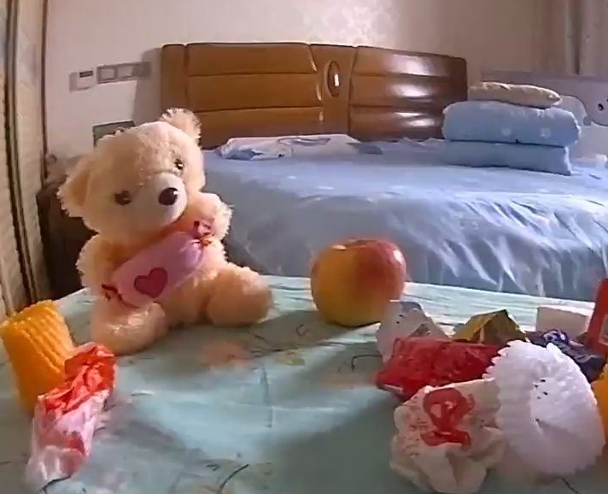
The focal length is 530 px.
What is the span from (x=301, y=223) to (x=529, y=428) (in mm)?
642

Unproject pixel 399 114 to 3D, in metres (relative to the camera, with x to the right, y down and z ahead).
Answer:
(0.502, -0.749, 2.869)

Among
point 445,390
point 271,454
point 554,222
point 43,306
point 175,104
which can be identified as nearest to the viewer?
point 445,390

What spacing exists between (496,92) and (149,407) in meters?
1.889

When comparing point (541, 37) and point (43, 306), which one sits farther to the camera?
point (541, 37)

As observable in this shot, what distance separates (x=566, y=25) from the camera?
9.776 feet

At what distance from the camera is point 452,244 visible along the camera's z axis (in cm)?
68.0

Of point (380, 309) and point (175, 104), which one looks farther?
point (175, 104)

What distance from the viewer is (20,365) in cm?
35.5

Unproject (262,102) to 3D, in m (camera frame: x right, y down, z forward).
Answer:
(-0.221, -0.717, 2.561)

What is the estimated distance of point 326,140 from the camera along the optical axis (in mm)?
2408

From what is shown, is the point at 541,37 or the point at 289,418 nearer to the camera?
the point at 289,418

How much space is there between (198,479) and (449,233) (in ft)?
1.684

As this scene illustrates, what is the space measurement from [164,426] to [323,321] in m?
0.214

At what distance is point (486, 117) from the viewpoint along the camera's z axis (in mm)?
1848

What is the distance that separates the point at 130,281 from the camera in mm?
457

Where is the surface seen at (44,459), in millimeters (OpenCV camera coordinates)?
(-165, 118, 278)

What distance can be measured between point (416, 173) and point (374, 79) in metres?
1.417

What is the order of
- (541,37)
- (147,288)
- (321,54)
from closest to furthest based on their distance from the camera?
(147,288)
(321,54)
(541,37)

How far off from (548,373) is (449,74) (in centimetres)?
302.2

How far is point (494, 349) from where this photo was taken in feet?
1.092

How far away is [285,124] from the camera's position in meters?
2.617

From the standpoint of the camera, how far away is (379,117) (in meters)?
2.823
